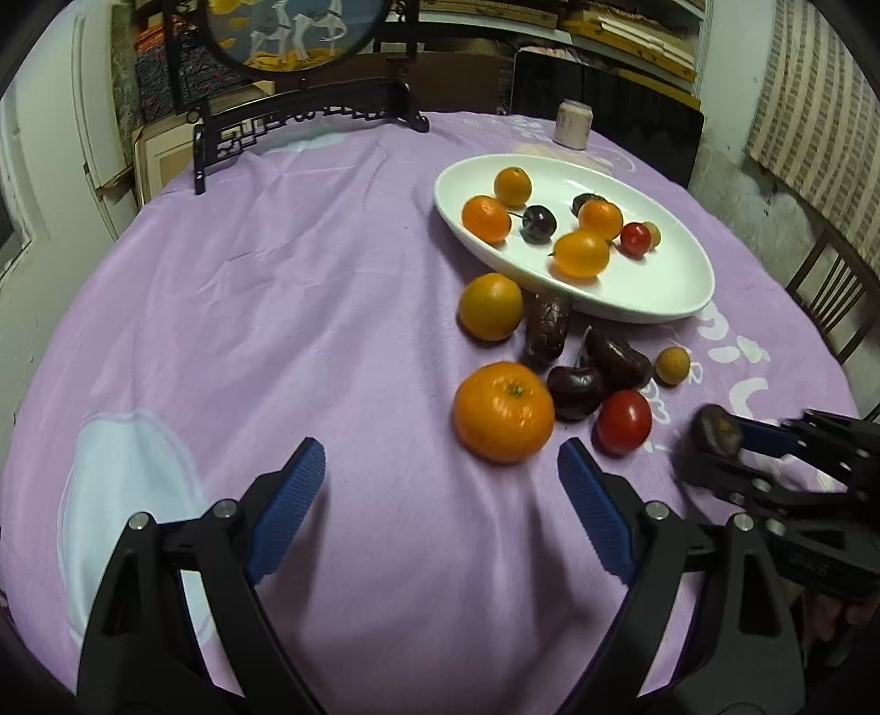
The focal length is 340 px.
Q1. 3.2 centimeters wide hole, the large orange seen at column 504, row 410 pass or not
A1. nope

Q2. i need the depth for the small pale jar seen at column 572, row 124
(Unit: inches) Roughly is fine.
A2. 19 inches

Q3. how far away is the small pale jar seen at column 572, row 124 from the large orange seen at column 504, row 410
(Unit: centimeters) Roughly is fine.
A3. 58 centimeters

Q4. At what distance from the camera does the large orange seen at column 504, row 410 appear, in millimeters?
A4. 131 millimeters

